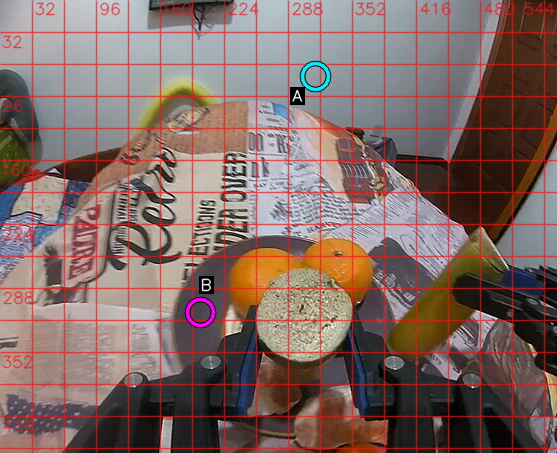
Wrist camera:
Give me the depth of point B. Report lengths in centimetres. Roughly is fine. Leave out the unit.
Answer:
21
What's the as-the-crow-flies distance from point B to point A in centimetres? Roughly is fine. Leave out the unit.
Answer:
147
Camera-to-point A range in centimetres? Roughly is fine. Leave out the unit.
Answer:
132
